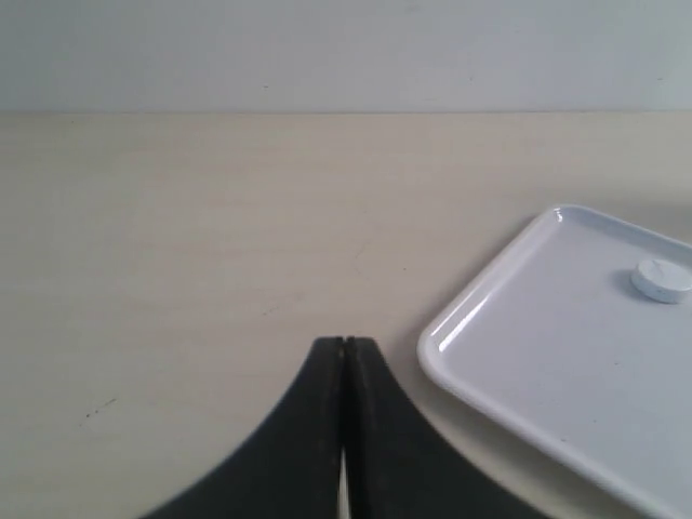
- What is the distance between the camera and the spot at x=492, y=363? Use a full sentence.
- Relative to the camera, the spot at x=492, y=363 sits at a depth of 34.4 cm.
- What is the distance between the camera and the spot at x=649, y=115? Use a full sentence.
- Relative to the camera, the spot at x=649, y=115 sits at a depth of 69.8 cm.
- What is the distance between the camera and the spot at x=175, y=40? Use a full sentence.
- Relative to the camera, the spot at x=175, y=40 sits at a depth of 61.2 cm.
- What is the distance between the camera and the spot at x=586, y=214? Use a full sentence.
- Relative to the camera, the spot at x=586, y=214 sits at a depth of 48.3 cm.
